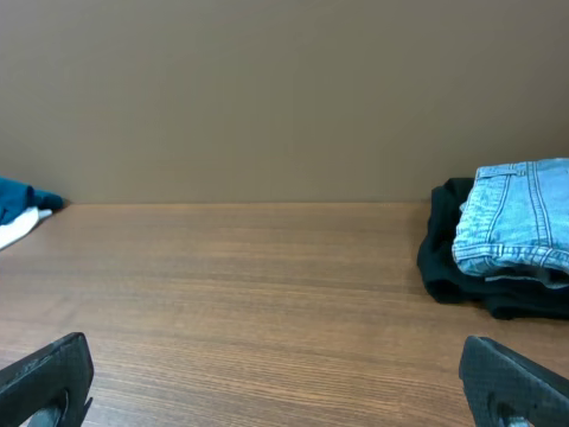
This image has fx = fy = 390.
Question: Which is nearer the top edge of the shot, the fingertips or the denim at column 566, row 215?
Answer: the denim at column 566, row 215

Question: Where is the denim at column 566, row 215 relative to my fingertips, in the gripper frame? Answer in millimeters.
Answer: 262 right, then 80 down, then 254 forward

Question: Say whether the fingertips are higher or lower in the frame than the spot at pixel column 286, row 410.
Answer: higher

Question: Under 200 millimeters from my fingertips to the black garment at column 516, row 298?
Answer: no

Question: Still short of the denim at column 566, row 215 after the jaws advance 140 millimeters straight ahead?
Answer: yes

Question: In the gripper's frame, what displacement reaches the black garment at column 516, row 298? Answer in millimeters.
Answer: 212 right, then 147 down, then 217 forward

